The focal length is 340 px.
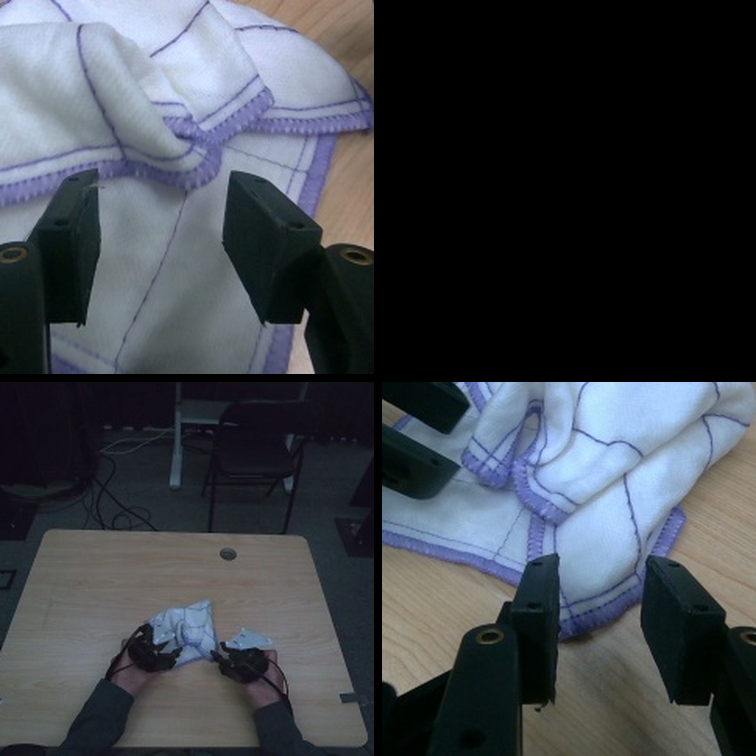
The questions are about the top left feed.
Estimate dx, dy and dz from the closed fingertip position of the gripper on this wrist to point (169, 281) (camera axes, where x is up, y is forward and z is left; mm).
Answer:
(-23, -2, -3)

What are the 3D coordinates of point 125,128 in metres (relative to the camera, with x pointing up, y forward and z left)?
(0.018, 0.105, 0.020)

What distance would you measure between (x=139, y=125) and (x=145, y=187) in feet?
0.087

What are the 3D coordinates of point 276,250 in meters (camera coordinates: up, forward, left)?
(-0.013, 0.074, -0.018)

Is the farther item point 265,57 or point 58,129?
point 265,57

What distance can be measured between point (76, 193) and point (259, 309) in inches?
2.00

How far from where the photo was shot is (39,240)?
0.066 meters

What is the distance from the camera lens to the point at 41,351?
0.148 feet

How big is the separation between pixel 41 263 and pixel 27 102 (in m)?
0.061

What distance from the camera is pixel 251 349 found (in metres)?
0.105

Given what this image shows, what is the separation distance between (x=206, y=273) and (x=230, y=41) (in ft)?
0.282

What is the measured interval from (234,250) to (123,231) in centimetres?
4.2

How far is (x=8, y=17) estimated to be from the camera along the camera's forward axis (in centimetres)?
13.3

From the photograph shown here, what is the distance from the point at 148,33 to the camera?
0.128 m

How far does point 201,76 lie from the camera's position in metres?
0.129

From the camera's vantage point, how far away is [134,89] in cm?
10.3

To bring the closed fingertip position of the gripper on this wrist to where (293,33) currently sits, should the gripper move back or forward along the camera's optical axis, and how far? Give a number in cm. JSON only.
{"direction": "forward", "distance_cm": 3.1}

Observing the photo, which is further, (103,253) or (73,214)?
(103,253)

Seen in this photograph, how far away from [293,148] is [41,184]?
93 millimetres

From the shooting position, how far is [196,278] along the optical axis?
11.2 centimetres

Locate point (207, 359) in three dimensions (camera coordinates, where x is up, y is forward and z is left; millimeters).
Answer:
(-51, 103, -6)

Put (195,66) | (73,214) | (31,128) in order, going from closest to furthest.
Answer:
(73,214) < (31,128) < (195,66)

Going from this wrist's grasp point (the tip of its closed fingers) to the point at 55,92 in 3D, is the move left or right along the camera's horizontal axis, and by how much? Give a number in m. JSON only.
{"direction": "left", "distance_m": 0.032}

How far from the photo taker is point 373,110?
0.147 m

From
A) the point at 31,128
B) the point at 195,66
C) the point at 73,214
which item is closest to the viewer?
the point at 73,214

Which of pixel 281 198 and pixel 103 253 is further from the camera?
pixel 103 253

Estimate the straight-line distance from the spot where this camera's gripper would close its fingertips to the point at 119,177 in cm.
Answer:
2.0
